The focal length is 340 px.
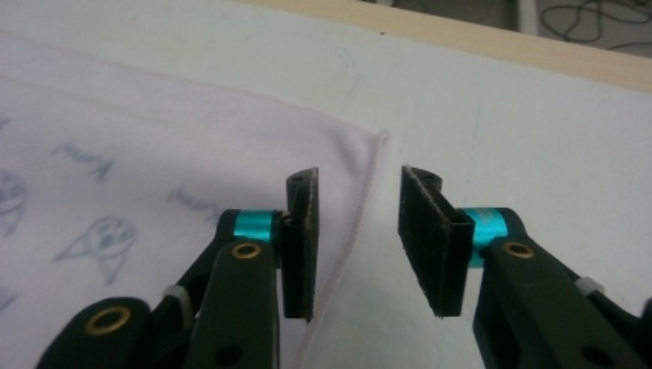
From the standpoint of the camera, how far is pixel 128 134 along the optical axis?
17.5cm

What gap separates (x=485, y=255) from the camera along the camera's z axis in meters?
0.07

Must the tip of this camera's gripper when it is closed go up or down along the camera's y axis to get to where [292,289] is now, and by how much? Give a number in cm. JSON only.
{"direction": "down", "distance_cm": 1.8}

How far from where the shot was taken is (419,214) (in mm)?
87

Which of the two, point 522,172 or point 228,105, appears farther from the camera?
point 228,105

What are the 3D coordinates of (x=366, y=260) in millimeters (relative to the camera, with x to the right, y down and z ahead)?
(17, 31, 136)

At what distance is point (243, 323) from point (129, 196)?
5.08 inches

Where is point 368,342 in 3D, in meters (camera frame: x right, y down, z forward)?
(0.015, 0.056, 0.119)

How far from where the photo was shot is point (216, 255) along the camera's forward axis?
72mm

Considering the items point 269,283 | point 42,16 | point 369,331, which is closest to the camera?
point 269,283

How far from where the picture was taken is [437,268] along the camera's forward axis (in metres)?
0.08

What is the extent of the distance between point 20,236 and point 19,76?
12.1 centimetres

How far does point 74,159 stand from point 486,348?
7.54 inches

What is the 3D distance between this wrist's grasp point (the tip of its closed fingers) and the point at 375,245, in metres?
0.04

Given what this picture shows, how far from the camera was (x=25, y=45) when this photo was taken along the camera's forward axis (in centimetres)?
22.1

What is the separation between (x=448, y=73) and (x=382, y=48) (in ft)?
0.15

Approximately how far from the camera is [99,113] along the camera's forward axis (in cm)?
18.4

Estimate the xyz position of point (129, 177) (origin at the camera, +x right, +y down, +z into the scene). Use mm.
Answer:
(-94, -3, 159)

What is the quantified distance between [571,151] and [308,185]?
0.505 ft

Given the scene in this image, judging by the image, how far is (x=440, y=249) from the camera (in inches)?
2.94

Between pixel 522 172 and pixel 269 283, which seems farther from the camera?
pixel 522 172

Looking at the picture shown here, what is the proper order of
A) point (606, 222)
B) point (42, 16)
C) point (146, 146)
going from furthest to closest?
point (42, 16) > point (146, 146) > point (606, 222)

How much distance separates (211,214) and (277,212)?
78 millimetres

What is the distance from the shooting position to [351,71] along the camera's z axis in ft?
0.67

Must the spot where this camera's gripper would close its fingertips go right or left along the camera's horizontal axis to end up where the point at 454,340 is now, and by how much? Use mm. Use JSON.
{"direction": "right", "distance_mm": 37}

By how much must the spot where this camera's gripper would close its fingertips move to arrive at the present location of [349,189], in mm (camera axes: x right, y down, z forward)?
(2, -4, 43)

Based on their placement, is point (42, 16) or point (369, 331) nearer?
point (369, 331)
